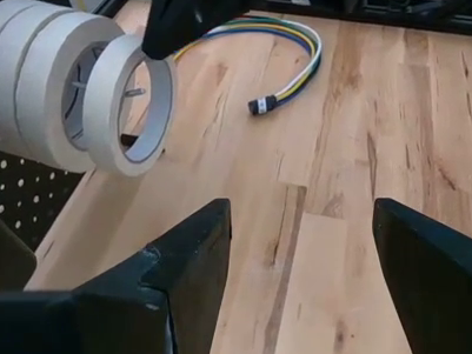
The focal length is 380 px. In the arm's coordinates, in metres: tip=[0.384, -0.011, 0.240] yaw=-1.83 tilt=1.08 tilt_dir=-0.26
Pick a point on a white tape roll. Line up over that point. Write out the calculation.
White tape roll: at (123, 55)
Going straight down, the gripper lands: below the image
Error right in the image ≈ -0.107 m
Error up in the image ≈ 0.151 m
Image right, in the arm's axes = (cos(yaw), sin(yaw)) = (cos(-1.83), sin(-1.83)) = (-0.256, -0.967)
Image up, in the arm's axes = (-sin(yaw), cos(yaw)) = (0.967, -0.256)
Move = error right × image right + error up × image up = -0.107 × (-0.256, -0.967) + 0.151 × (0.967, -0.256) = (0.173, 0.065) m
Goal = tip + move = (0.384, -0.011) + (0.173, 0.065) = (0.557, 0.054) m
Distance to move = √(0.173² + 0.065²) = 0.185 m
Lined up already (within 0.02 m)? 0.185 ≥ 0.02, so no
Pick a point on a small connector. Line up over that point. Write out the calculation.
Small connector: at (264, 104)
Going straight down, the gripper lands: below the image
Error right in the image ≈ -0.021 m
Error up in the image ≈ 0.300 m
Image right, in the arm's axes = (cos(yaw), sin(yaw)) = (cos(-1.83), sin(-1.83)) = (-0.256, -0.967)
Image up, in the arm's axes = (-sin(yaw), cos(yaw)) = (0.967, -0.256)
Move = error right × image right + error up × image up = -0.021 × (-0.256, -0.967) + 0.300 × (0.967, -0.256) = (0.295, -0.056) m
Goal = tip + move = (0.384, -0.011) + (0.295, -0.056) = (0.679, -0.067) m
Distance to move = √(0.295² + (-0.056)²) = 0.300 m
Lined up already (within 0.02 m)? 0.300 ≥ 0.02, so no
